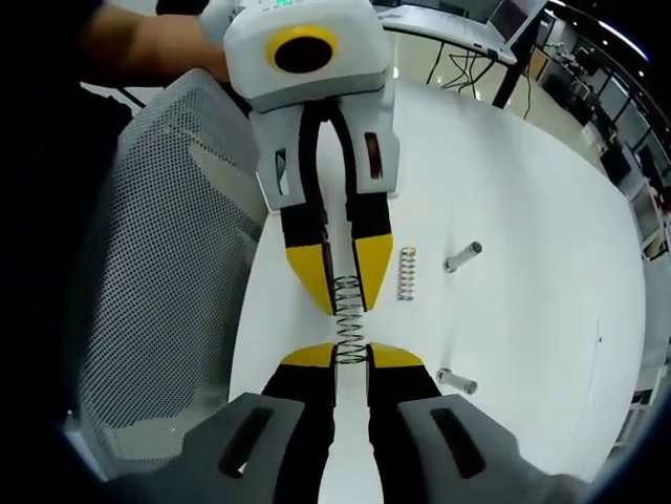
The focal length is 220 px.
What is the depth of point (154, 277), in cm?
13.8
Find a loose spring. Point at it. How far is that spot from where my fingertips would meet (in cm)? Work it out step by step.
Where the fingertips would meet: at (350, 350), depth ≈ 12.5 cm
Loose spring: at (408, 274), depth ≈ 21.4 cm
Ahead = object depth − fingertip depth = 21.4 − 12.5 = 8.9 cm
Right of the fingertips ≈ 6.0 cm
Down from the fingertips ≈ -3.7 cm
Total distance = √(ahead² + right² + down²) = √(8.9² + 6.0² + (-3.7)²) = 11.4 cm
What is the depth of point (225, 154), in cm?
19.9
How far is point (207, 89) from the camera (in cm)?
14.2
